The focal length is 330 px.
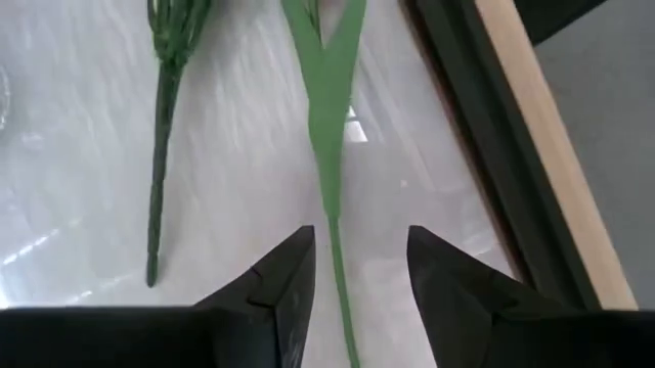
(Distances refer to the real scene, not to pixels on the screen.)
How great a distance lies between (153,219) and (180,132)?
0.043m

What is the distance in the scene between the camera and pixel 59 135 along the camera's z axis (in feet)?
0.520

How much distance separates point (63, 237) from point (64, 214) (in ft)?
0.039

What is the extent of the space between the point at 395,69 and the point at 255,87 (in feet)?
0.215

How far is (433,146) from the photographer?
0.153 m

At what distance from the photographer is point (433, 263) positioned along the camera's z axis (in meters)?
0.082

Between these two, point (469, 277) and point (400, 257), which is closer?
point (469, 277)

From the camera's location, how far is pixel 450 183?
153mm

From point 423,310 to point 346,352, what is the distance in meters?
0.085

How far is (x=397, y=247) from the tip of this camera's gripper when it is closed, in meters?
0.052

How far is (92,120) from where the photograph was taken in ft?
0.517

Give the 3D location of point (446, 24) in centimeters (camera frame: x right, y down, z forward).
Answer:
(4.8, -6.8, 13.7)

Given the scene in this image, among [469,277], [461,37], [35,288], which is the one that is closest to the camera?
[469,277]

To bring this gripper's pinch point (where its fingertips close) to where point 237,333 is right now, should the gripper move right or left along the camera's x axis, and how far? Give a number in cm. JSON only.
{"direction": "left", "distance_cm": 2.2}

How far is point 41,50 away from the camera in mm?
157

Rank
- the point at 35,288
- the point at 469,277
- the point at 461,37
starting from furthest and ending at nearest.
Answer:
1. the point at 35,288
2. the point at 461,37
3. the point at 469,277

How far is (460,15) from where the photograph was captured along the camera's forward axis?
0.136m

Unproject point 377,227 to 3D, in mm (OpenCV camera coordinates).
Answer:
(21, 20, 155)

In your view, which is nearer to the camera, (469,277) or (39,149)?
(469,277)

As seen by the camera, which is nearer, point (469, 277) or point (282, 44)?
point (469, 277)

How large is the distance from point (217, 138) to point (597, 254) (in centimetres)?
17.7

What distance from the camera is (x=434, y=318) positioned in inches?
3.27

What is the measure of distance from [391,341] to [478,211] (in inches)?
2.95

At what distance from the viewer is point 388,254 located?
6.12 inches

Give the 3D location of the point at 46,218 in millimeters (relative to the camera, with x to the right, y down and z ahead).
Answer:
(-141, 16, 161)

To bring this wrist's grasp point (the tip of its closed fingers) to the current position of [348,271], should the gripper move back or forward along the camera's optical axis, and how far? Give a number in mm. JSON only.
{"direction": "forward", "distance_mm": 48}

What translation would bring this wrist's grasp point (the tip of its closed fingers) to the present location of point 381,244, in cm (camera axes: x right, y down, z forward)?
(1.3, 0.9, 4.6)
